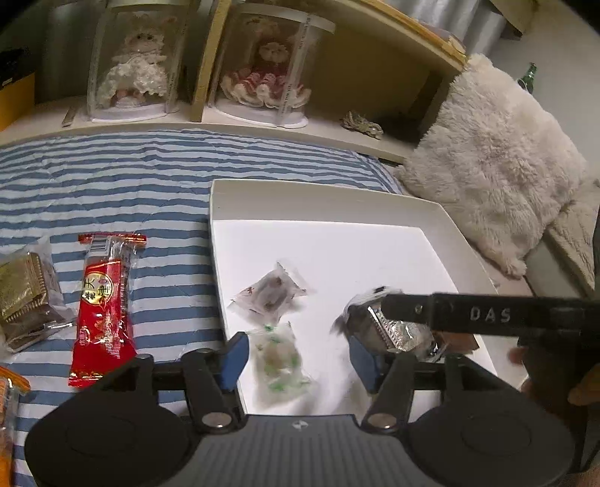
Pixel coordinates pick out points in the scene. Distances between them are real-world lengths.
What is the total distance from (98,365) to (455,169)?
0.57 m

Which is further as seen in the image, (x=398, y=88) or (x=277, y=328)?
(x=398, y=88)

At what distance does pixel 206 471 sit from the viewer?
0.04 metres

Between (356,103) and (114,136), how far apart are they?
2.071 ft

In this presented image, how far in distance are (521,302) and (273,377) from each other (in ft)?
0.53

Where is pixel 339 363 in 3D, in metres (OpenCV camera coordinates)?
(0.034, 0.075, 0.225)

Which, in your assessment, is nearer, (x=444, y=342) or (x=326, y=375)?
(x=326, y=375)

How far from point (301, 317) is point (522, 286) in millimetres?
563

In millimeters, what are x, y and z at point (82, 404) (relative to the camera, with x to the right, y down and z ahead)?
(-60, 36, 54)

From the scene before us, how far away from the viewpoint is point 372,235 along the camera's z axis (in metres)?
0.34

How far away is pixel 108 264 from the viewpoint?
170 millimetres

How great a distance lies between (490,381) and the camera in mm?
74

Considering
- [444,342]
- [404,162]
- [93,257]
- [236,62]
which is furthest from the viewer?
[404,162]

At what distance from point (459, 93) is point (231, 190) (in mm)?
491

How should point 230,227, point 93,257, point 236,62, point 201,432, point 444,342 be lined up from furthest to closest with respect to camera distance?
1. point 236,62
2. point 230,227
3. point 444,342
4. point 93,257
5. point 201,432

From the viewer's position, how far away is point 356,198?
317mm

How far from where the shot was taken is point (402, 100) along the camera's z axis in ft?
2.29

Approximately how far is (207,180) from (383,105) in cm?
66.1

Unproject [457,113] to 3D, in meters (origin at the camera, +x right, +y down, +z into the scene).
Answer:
(0.304, -0.308, 0.410)

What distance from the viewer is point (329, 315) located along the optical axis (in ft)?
0.82

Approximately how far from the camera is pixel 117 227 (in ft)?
0.72

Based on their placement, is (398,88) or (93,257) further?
(398,88)

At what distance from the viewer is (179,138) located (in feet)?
1.11
